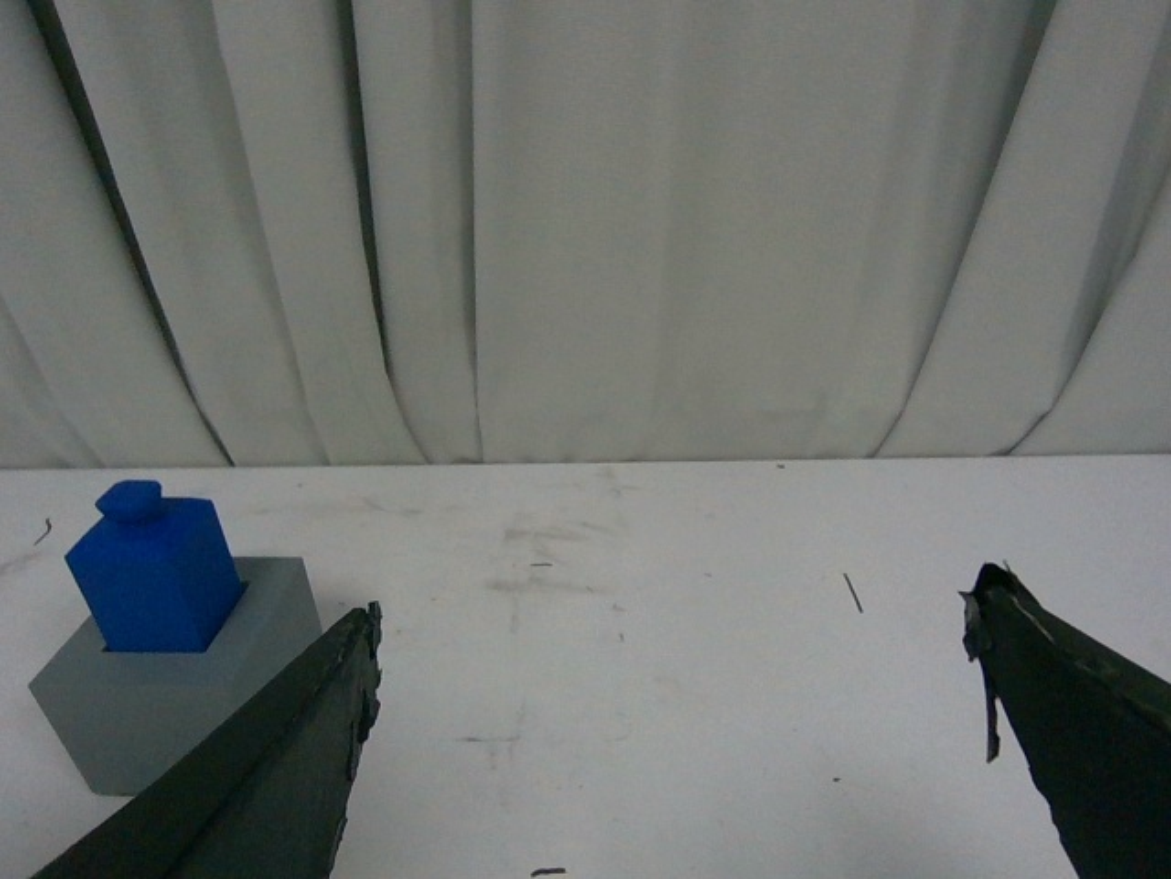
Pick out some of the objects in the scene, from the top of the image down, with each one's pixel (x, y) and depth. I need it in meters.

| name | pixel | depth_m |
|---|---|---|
| white curtain | [233, 231] | 0.498 |
| blue block with knob | [154, 574] | 0.312 |
| gray block | [125, 718] | 0.329 |

